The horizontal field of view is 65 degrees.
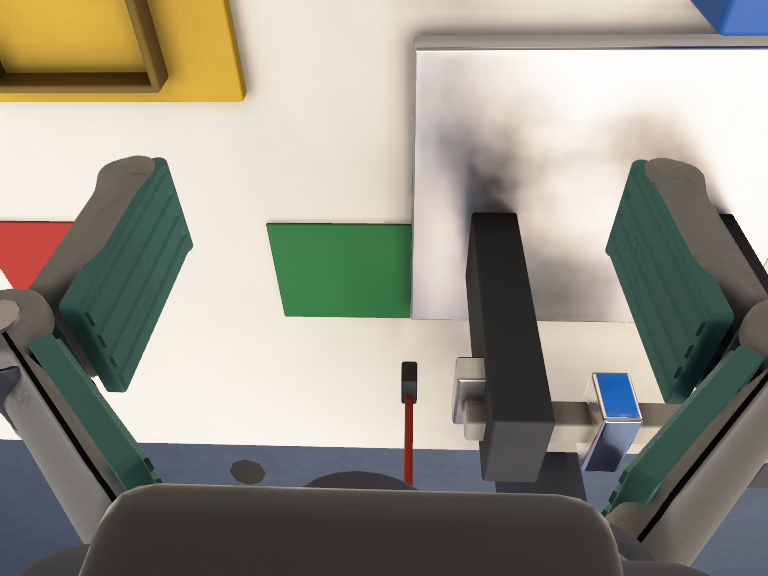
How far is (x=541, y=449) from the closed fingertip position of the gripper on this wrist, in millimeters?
212

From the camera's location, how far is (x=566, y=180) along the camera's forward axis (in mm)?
383

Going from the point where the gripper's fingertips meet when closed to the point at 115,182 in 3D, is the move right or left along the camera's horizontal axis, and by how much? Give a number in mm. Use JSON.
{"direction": "left", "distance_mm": 56}

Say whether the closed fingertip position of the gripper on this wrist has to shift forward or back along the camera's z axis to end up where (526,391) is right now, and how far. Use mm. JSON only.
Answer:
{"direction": "forward", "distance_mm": 166}

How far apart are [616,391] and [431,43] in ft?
0.684

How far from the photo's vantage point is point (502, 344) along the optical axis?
12.71 inches

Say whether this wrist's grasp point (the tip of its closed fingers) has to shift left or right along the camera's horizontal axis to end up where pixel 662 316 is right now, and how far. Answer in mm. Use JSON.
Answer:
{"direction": "right", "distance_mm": 48}

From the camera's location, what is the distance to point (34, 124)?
1.279 feet

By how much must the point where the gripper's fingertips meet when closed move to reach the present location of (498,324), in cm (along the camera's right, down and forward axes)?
(6.0, 3.9, 19.8)

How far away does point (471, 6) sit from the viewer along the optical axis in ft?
1.075

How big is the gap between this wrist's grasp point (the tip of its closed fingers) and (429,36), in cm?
23.7

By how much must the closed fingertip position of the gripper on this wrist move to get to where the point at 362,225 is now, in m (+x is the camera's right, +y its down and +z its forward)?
(-0.018, -0.026, 0.300)

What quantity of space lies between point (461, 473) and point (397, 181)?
2.042 metres

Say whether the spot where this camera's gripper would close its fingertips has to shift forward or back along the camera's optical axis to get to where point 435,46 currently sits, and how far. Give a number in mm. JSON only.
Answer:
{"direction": "forward", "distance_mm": 193}

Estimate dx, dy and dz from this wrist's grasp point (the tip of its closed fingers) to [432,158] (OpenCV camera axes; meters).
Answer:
(0.027, -0.061, 0.240)

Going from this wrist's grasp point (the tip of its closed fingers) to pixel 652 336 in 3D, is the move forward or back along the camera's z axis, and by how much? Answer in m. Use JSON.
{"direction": "back", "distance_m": 0.020}

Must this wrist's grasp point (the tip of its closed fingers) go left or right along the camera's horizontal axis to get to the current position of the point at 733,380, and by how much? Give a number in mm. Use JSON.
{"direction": "right", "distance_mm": 46}

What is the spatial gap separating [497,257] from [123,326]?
0.937ft

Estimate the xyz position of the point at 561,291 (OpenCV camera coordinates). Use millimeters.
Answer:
(133, 3, 454)

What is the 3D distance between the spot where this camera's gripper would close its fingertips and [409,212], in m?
0.296
